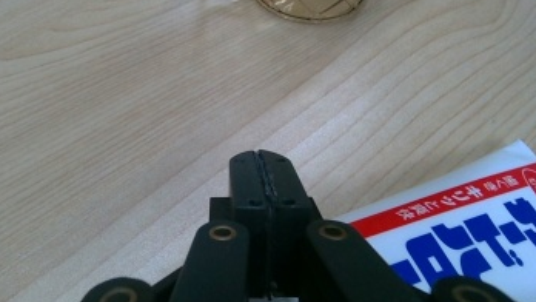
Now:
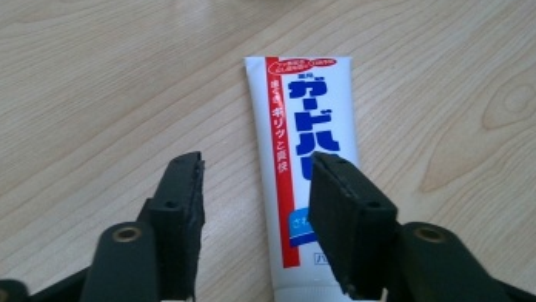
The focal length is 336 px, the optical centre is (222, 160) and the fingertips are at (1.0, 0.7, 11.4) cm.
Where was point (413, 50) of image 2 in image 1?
[516, 96]
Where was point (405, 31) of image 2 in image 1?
[503, 71]
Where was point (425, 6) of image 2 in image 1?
[523, 37]
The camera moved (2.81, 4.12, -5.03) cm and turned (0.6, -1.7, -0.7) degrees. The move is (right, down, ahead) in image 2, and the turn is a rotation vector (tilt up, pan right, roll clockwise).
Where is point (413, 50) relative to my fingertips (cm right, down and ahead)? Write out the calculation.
Match in image 1: (516, 96)
Lens distortion: small
With the camera's turn undone = (516, 96) rotated by (-0.6, 1.7, 0.7) degrees = (534, 102)
Shift in x = 534 - 413 = 121 px
Pixels from centre = 534 - 222 = 312 px
Depth = (focal length × move right - pixels from centre × move ahead) / shift = (336 × 2.81 - 312 × (-5.03)) / 121 = (944.16 - (-1569.36)) / 121 = 2513.52 / 121 = 20.8 cm
Right of the camera ≈ 12.0 cm
Down from the camera ≈ -6.9 cm
From the fingertips = (right, down, depth) - fingertips = (12.0, -6.9, 20.8) - (1.0, 0.7, 11.4) = (11.0, -7.6, 9.4) cm
Would the fingertips close on that exact spot? no
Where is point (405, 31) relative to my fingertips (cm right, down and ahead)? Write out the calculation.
Match in image 1: (503, 71)
Lens distortion: small
With the camera's turn undone = (503, 71) rotated by (-0.6, 1.7, 0.7) degrees = (521, 76)
Shift in x = 521 - 405 = 116 px
Pixels from centre = 521 - 222 = 299 px
Depth = (focal length × move right - pixels from centre × move ahead) / shift = (336 × 2.81 - 299 × (-5.03)) / 116 = (944.16 - (-1503.97)) / 116 = 2448.13 / 116 = 21.1 cm
Right of the camera ≈ 11.7 cm
Down from the camera ≈ -8.2 cm
From the fingertips = (right, down, depth) - fingertips = (11.7, -8.2, 21.1) - (1.0, 0.7, 11.4) = (10.7, -8.9, 9.7) cm
Would the fingertips close on that exact spot? no
